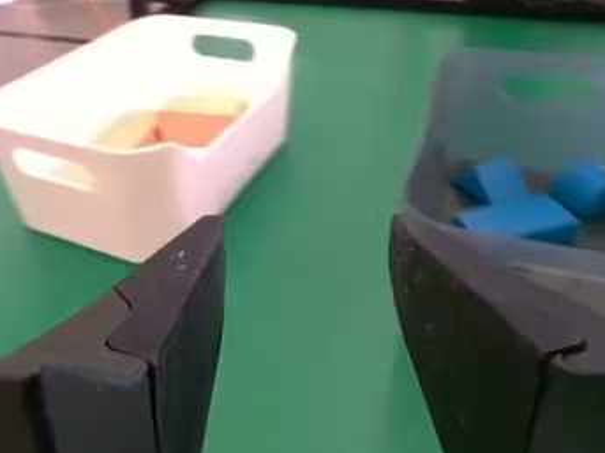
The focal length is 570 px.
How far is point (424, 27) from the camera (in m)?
0.64
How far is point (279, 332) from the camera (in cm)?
27.9
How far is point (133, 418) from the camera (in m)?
0.05
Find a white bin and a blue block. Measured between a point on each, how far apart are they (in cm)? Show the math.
White bin: pixel (129, 196), depth ≈ 30.2 cm
Blue block: pixel (531, 217), depth ≈ 31.4 cm
Offset across the image ≈ 22.0 cm
Depth offset = 31.4 − 30.2 = 1.2 cm
Total distance = √(offset across the image² + depth offset²) = √(22.0² + 1.2²) = 22.0 cm
